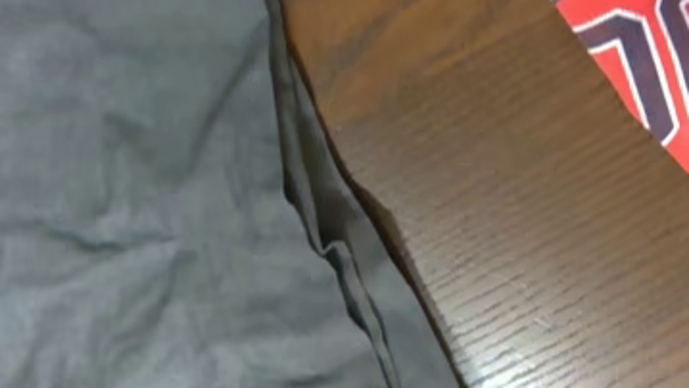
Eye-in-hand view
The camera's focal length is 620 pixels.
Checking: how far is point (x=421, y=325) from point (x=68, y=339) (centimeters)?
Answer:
13.0 cm
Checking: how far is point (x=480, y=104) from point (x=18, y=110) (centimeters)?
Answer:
15.1 cm
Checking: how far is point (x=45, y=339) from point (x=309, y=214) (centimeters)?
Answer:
11.0 cm
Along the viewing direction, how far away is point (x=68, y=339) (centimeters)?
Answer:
23.5 cm
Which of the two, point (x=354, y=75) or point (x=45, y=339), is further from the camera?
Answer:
point (x=45, y=339)
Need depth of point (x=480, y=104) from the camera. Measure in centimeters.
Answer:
20.3 cm
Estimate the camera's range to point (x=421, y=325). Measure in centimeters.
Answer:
22.5 cm
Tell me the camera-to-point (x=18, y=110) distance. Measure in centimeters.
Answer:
21.4 cm
